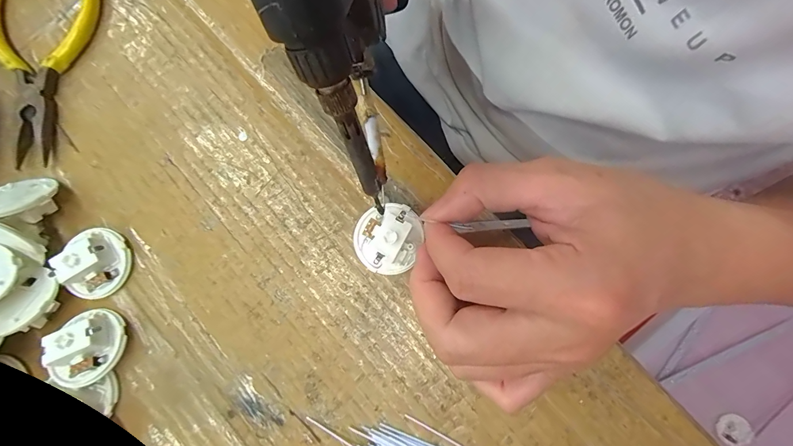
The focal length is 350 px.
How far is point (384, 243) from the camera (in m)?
0.18
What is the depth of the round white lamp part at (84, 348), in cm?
18.1
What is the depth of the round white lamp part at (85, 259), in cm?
18.9
